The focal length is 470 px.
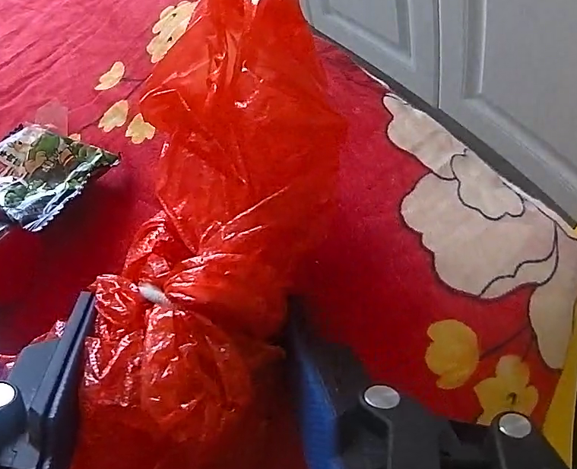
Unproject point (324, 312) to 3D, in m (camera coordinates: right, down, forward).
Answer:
(0.010, 0.021, 0.124)

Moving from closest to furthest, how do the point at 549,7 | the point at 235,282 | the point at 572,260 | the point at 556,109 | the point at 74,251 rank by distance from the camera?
the point at 235,282
the point at 572,260
the point at 74,251
the point at 549,7
the point at 556,109

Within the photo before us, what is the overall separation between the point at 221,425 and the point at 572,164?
645 millimetres

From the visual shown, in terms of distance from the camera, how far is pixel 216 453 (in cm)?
9.2

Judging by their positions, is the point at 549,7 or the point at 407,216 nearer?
the point at 407,216

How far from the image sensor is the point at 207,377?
9.1cm

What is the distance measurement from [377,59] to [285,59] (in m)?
0.848

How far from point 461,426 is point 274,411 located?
0.153ft

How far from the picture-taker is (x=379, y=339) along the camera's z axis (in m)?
0.118

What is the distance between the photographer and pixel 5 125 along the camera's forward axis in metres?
0.211

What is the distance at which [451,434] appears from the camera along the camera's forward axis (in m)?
0.081

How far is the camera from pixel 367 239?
0.438 ft

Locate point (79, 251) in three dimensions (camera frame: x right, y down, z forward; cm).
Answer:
(-7.4, 0.7, 15.5)

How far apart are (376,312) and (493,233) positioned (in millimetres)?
44

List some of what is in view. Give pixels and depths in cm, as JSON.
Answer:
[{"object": "dark green snack packet", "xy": [41, 172], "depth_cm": 16.3}, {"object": "knotted red plastic bag", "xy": [239, 149], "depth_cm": 10.6}]

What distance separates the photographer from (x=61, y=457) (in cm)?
7.0

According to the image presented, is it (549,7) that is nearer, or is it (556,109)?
(549,7)

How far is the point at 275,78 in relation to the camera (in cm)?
10.6
